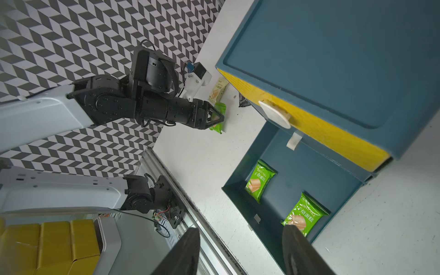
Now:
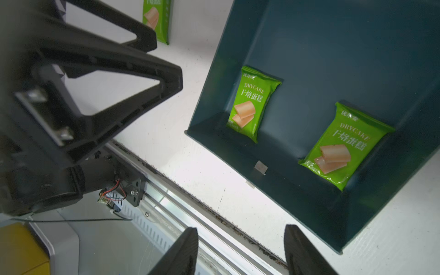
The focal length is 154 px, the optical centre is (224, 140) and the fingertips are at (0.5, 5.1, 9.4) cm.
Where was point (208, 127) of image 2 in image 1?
[234, 187]
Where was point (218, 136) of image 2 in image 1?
[238, 194]
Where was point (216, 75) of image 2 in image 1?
[244, 160]
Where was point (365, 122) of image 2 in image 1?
[313, 206]
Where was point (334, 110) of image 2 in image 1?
[300, 195]
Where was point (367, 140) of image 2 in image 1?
[314, 217]
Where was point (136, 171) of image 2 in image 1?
[182, 203]
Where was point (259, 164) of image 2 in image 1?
[256, 215]
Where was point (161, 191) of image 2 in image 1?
[193, 220]
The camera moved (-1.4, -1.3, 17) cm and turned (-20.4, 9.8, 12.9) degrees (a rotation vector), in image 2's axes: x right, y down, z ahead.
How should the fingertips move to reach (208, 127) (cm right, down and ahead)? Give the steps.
Match in image 1: (234, 187)
Lens distortion: small
Corrected for the turn = (234, 187) rotated by (20.4, -9.8, -12.9) degrees = (211, 131)
Disparity in y = 131 - 127 = 4 px, too small to triangulate
Depth: about 20.3 cm
Right of the camera = (x - centre x) * depth / focal length = (208 - 224) * 20.3 / 154 = -2.1 cm
Down from the camera = (y - centre y) * depth / focal length = (127 - 140) * 20.3 / 154 = -1.7 cm
Offset = (right, down, depth) - fingertips = (-2.1, -1.7, 20.3) - (0.5, 5.1, 9.4) = (-2.6, -6.8, 10.9) cm
Would the fingertips close on that exact spot? no
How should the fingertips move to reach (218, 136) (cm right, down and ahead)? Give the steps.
Match in image 1: (238, 194)
Lens distortion: small
Corrected for the turn = (238, 194) rotated by (20.4, -9.8, -12.9) degrees = (217, 136)
Disparity in x = 217 - 218 = -1 px, too small to triangulate
Depth: about 20.4 cm
Right of the camera = (x - centre x) * depth / focal length = (218 - 224) * 20.4 / 154 = -0.8 cm
Down from the camera = (y - centre y) * depth / focal length = (136 - 140) * 20.4 / 154 = -0.5 cm
Offset = (right, down, depth) - fingertips = (-0.8, -0.5, 20.4) - (0.5, 5.1, 9.4) = (-1.3, -5.6, 11.0) cm
Would the fingertips close on that exact spot? no
